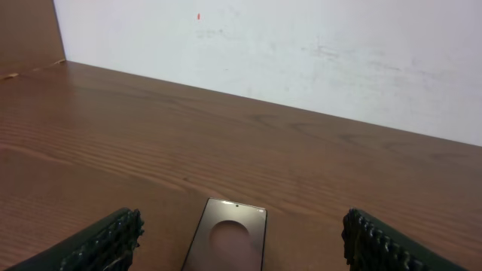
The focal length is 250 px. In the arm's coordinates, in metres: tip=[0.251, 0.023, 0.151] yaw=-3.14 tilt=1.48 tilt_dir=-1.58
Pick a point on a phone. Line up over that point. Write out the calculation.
Phone: at (227, 248)
Where the gripper would land: below the image
Error right in the image ≈ 0.010 m
Error up in the image ≈ 0.095 m
Image right, in the arm's axes = (cos(yaw), sin(yaw)) = (cos(-3.14), sin(-3.14)) = (-1.000, -0.002)
Image up, in the arm's axes = (-sin(yaw), cos(yaw)) = (0.002, -1.000)
Move = error right · image right + error up · image up = 0.010 · (-1.000, -0.002) + 0.095 · (0.002, -1.000) = (-0.010, -0.095) m
New position = tip + move = (0.251, 0.023) + (-0.010, -0.095) = (0.241, -0.072) m
Length of the move = √((-0.010)² + (-0.095)²) = 0.096 m
Lined up before moving (within 0.02 m)? 0.096 ≥ 0.02, so no
